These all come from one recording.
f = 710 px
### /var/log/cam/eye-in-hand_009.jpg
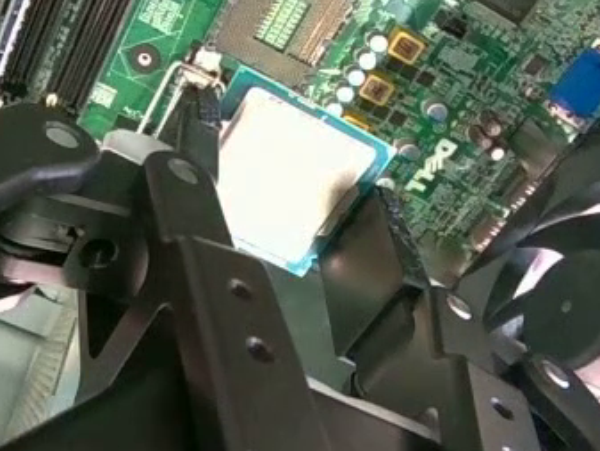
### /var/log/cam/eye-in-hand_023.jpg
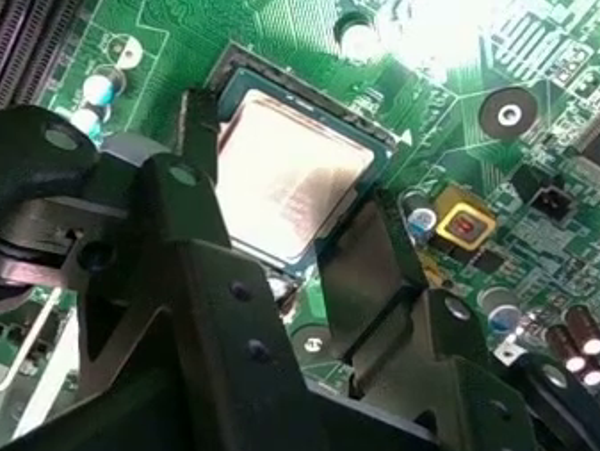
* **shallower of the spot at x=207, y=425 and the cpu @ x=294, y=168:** The spot at x=207, y=425
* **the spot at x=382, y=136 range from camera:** 155 mm
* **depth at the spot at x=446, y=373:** 104 mm
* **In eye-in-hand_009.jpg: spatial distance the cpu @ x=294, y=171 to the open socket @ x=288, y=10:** 121 mm
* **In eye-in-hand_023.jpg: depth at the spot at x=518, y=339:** 190 mm
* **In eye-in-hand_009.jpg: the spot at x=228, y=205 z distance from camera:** 152 mm
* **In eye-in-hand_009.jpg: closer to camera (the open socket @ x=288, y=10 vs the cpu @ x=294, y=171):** The cpu
